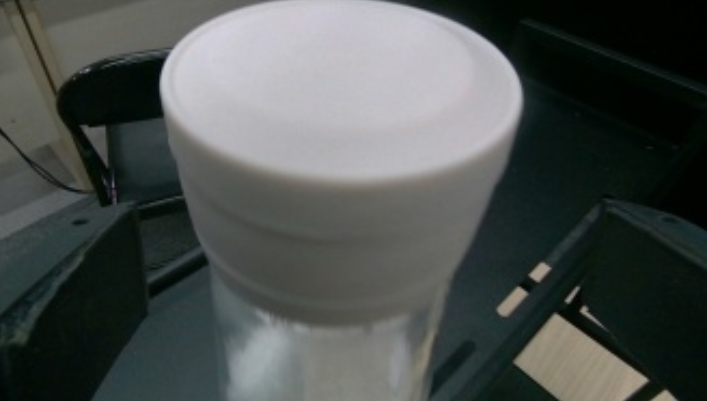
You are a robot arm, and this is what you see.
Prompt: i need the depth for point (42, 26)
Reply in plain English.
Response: In this image, the depth of point (42, 26) is roughly 1.16 m.

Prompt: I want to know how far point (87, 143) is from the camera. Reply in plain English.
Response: Looking through the camera, point (87, 143) is about 0.87 m away.

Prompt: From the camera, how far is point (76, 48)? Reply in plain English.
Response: Point (76, 48) sits 1.25 m from the camera.

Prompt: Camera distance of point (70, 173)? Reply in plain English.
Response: The distance from the camera to point (70, 173) comes out to 1.44 m.

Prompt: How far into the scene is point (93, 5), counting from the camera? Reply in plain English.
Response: The image puts point (93, 5) at a depth of 1.22 m.

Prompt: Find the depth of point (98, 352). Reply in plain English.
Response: Looking through the camera, point (98, 352) is about 0.07 m away.

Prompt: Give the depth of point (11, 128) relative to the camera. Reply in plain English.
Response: In camera coordinates, point (11, 128) has a depth of 1.25 m.

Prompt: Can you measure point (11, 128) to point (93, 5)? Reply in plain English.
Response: From point (11, 128) to point (93, 5) it is 0.42 m.

